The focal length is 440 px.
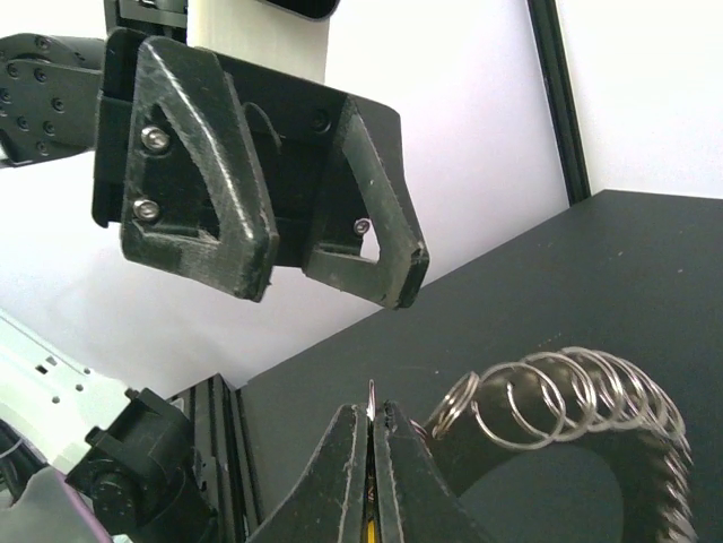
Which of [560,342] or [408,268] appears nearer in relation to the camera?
[408,268]

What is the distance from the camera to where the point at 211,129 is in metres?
0.100

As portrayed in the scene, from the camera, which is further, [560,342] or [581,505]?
[560,342]

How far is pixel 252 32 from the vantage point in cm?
15.1

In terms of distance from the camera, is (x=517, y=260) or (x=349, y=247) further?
(x=517, y=260)

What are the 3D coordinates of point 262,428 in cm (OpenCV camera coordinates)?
(-11.4, 18.8, 53.5)

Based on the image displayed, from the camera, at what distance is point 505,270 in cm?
65.8

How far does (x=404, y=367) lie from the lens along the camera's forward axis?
0.536 metres

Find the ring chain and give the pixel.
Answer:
[564,390]

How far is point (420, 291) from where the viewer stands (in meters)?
0.703

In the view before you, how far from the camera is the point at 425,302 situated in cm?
66.3

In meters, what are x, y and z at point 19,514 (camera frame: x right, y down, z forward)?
(-0.426, 0.304, 0.553)

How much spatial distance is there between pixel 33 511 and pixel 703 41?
3.359 feet

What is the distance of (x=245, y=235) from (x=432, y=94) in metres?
0.691

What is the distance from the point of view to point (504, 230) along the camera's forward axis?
810 mm

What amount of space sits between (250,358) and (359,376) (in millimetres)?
238

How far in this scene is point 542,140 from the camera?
78.9cm

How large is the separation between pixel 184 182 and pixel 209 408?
0.551 m
